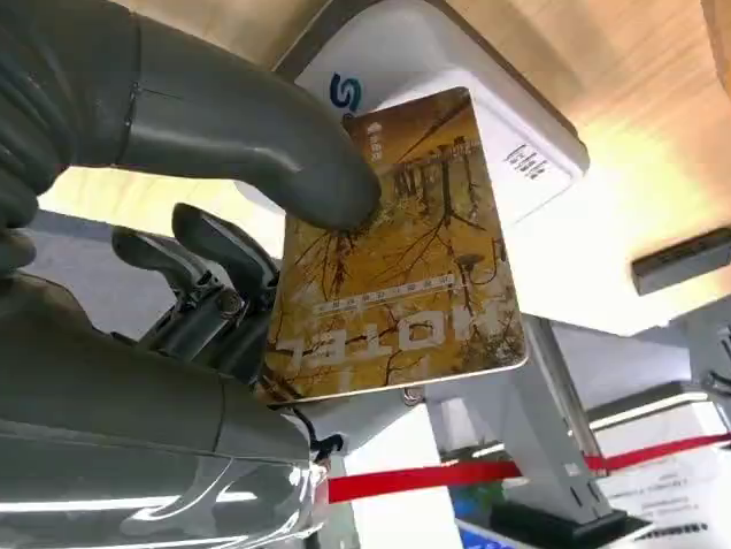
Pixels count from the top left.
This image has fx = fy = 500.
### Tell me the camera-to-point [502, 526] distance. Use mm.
1171 millimetres

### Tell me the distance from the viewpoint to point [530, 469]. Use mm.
1275 millimetres

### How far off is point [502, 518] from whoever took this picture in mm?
1211 millimetres

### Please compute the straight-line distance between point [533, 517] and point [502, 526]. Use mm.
88 millimetres

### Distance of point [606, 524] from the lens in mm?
1196 millimetres

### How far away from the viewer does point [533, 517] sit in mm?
1196 millimetres

